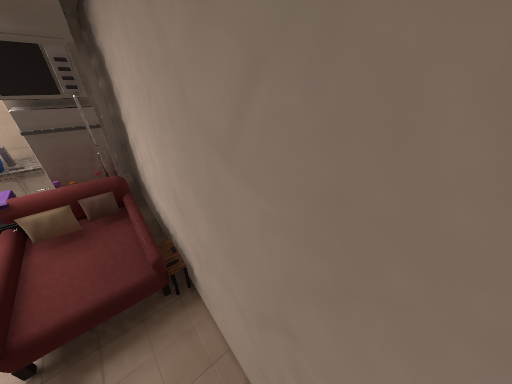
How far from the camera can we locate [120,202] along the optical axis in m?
2.87

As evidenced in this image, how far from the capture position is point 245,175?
2.318ft

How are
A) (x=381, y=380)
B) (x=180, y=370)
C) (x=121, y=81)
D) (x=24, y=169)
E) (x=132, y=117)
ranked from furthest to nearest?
(x=24, y=169), (x=132, y=117), (x=121, y=81), (x=180, y=370), (x=381, y=380)

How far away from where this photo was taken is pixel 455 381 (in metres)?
0.36

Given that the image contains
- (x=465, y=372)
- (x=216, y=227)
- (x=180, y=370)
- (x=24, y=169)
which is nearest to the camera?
(x=465, y=372)

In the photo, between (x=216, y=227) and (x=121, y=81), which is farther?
(x=121, y=81)

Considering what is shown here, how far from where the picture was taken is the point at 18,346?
149.5cm

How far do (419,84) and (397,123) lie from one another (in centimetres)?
5.6

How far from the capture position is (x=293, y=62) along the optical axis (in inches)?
16.38

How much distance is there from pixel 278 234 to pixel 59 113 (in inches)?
127.36

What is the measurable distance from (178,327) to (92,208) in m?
1.84

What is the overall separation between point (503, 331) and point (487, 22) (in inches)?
16.63

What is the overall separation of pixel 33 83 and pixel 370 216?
3396mm

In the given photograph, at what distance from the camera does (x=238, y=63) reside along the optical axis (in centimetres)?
54.9

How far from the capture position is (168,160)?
4.910 feet

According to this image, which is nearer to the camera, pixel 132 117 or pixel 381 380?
pixel 381 380

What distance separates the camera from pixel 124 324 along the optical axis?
2.05 m

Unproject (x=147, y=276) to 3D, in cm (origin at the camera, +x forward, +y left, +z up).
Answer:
(202.4, 114.6, -89.2)

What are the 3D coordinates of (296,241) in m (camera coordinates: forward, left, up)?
(0.599, -0.126, -0.155)

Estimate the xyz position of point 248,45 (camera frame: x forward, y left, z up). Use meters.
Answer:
(0.499, 0.020, 0.382)

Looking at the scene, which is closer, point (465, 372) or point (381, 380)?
point (465, 372)

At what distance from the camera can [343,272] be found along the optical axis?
0.49 meters

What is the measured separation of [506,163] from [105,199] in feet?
10.74
